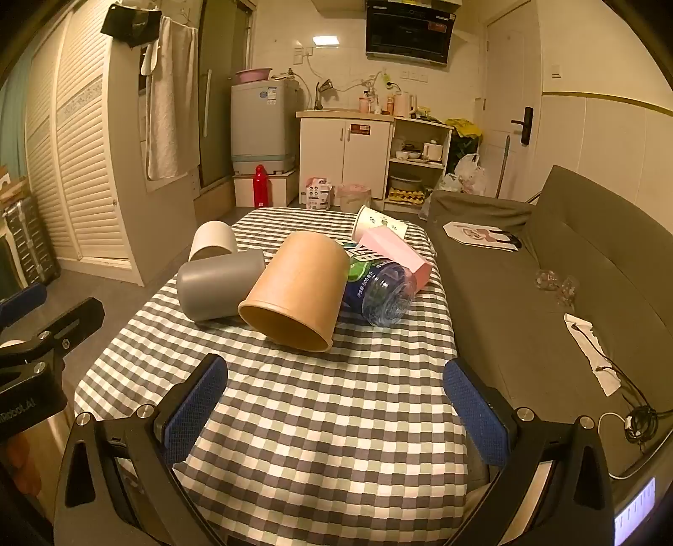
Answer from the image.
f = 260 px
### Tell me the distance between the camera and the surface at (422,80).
66.9 inches from the camera.

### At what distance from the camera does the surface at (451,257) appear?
Close to 34.5 inches.

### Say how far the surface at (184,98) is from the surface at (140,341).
It comes to 59.5 inches.

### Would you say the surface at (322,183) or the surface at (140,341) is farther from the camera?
The surface at (322,183).

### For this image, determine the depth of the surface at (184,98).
The surface at (184,98) sits about 40.1 inches away.

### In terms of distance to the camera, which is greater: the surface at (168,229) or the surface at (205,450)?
I'd go with the surface at (168,229).

